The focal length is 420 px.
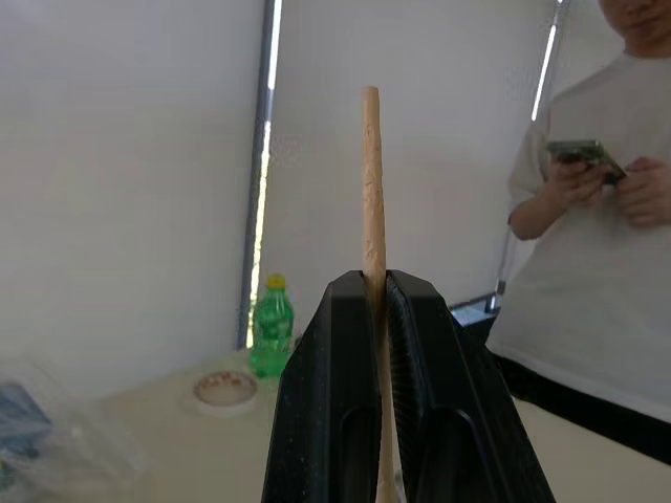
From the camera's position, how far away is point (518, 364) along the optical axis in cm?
91.5

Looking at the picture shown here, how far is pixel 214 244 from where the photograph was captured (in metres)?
0.900

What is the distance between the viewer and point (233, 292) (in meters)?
0.983

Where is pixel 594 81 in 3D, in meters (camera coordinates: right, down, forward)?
(0.555, -0.370, 0.873)

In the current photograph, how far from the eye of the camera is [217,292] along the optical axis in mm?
943

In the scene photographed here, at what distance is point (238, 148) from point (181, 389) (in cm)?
49.9

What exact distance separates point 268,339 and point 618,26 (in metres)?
0.932

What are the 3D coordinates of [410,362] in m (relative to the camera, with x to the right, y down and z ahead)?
(0.012, 0.018, 0.068)

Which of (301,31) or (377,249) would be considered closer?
(377,249)

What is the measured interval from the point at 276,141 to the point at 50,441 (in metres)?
0.704

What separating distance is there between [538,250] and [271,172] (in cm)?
61.8

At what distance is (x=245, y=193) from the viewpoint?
3.023 ft

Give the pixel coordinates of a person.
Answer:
(587, 263)

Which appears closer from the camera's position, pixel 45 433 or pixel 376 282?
pixel 376 282

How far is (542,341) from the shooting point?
88.1 cm

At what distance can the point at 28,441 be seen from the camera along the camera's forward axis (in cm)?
39.5

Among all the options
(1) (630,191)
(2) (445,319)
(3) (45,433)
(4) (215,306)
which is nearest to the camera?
(2) (445,319)

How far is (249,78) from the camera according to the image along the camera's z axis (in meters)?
0.848
